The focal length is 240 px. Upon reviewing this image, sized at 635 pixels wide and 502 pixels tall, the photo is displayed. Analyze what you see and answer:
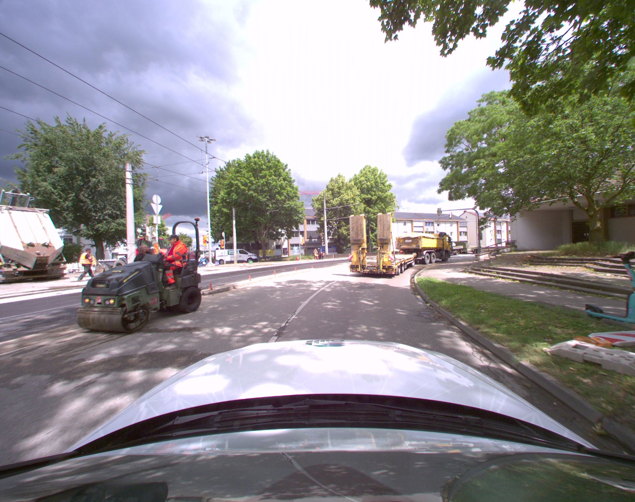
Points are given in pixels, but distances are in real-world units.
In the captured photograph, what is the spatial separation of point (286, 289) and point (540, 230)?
25346mm

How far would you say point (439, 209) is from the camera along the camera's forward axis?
30.2 metres

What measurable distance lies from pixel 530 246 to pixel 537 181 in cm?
1094

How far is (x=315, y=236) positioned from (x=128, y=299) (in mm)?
46494

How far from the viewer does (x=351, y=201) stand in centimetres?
4015

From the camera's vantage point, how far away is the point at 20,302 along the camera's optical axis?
7.27 metres

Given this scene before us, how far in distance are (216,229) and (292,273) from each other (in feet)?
82.1

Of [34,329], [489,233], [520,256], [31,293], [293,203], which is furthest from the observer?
[489,233]

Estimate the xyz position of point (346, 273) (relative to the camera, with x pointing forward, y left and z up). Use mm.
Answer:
(15300, -1546, -1530)

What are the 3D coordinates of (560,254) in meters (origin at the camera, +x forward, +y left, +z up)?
(12.97, -13.01, -0.24)

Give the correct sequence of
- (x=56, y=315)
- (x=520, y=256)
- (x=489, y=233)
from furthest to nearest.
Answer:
(x=489, y=233)
(x=520, y=256)
(x=56, y=315)

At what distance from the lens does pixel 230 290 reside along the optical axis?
911cm

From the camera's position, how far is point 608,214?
20239mm

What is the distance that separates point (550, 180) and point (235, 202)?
30.4m

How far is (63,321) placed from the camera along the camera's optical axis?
536cm

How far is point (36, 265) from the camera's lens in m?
12.6

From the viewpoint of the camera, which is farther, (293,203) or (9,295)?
(293,203)

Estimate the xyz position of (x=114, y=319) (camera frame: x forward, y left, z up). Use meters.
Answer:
(4.32, 3.78, -1.24)

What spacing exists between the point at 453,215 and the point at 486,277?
31.7 meters

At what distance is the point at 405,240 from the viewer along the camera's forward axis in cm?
2258

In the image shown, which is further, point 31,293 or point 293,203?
point 293,203

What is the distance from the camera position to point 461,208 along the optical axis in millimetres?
27842

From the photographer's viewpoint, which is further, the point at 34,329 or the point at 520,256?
the point at 520,256
